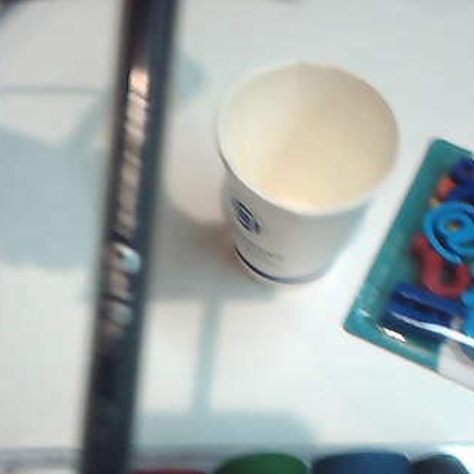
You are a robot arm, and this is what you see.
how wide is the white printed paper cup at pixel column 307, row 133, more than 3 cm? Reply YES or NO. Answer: YES
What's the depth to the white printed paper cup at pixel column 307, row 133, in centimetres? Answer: 30.3
